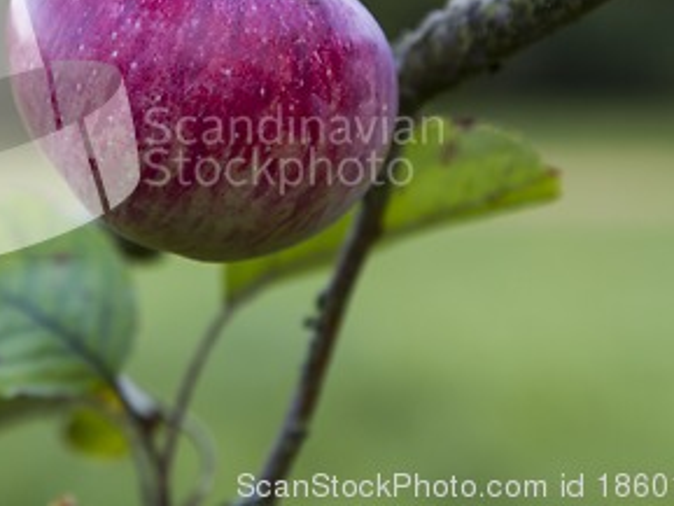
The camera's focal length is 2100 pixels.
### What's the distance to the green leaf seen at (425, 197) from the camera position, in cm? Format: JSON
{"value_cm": 45.0}

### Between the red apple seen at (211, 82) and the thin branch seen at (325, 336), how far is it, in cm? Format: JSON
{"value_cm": 9.9}

